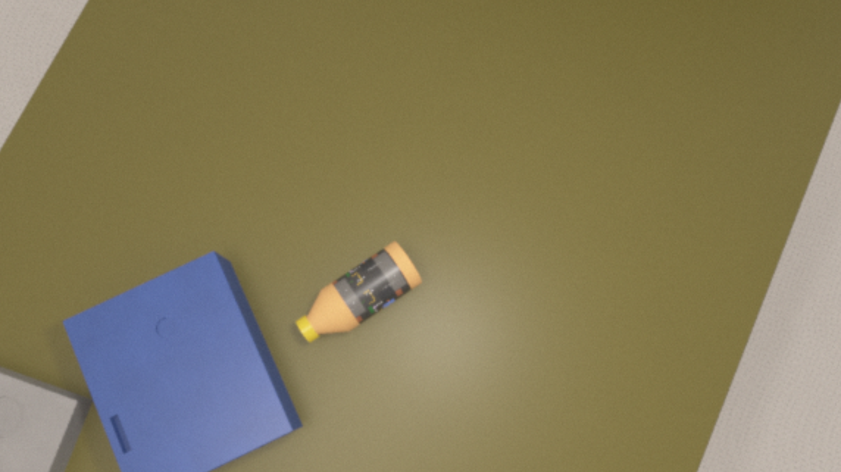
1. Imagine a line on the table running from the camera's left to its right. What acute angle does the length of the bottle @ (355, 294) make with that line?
34°
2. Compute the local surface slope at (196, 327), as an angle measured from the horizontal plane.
0°
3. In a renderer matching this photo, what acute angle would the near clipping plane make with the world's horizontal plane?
13°
